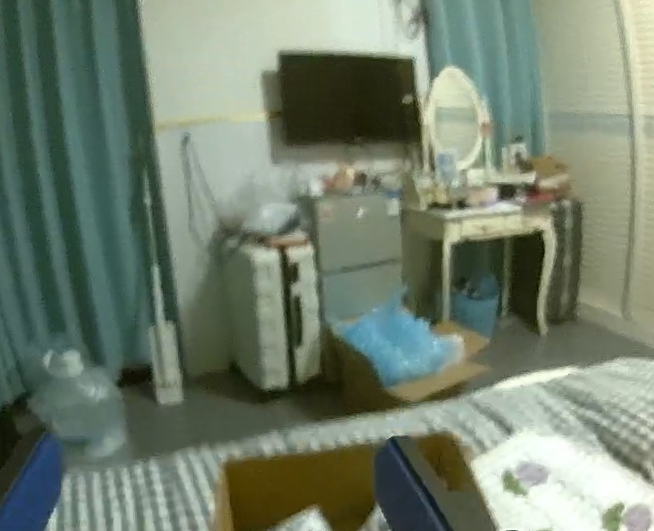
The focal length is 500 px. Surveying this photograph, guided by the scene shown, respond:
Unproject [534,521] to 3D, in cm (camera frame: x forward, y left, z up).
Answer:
(45.1, -23.4, -25.7)

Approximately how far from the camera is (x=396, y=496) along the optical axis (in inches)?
3.95

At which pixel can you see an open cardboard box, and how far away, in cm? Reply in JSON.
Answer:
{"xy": [283, 491], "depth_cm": 41.9}

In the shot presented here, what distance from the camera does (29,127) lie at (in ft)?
5.742

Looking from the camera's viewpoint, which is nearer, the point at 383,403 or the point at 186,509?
the point at 186,509

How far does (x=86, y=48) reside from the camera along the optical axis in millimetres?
1818

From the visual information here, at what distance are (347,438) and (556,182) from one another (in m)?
2.263

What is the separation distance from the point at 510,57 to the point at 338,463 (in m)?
2.793

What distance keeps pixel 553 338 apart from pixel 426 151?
1146mm

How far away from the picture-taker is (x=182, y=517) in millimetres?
461

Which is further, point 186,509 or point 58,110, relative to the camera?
point 58,110

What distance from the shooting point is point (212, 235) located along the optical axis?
214.2cm

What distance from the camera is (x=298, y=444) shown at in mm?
599

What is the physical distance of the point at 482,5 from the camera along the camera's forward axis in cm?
245.8

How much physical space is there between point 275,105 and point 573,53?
5.872 feet

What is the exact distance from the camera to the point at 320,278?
1.964 m

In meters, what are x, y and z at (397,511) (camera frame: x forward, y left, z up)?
(0.099, -0.017, -0.052)

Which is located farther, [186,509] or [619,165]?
[619,165]
